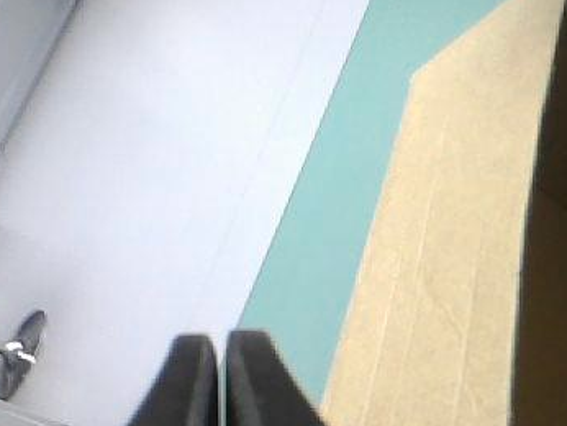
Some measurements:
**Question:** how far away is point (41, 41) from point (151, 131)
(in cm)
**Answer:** Roughly 289.5 centimeters in a straight line.

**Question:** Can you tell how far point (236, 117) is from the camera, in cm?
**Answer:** Roughly 338.6 centimeters.

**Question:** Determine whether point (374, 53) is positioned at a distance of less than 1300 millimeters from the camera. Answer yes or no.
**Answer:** yes

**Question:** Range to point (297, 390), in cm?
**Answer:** I'd say 9.8 centimeters.

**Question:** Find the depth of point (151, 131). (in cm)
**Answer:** Approximately 411.4 centimeters.

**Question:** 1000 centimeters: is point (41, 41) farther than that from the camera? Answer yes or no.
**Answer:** no

